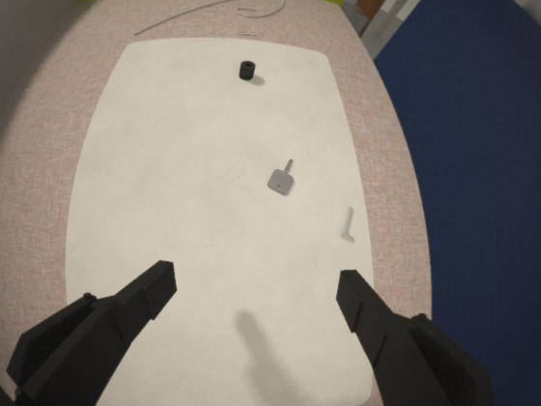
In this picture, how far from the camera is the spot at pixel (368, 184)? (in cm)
~28.5 centimeters

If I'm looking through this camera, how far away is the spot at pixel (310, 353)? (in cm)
~20.7 centimeters

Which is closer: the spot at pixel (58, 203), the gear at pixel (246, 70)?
The spot at pixel (58, 203)

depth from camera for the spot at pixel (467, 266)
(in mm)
~387 millimeters

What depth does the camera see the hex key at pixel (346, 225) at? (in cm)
~25.3 centimeters

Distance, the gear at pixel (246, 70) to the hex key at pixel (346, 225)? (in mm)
~248 millimeters

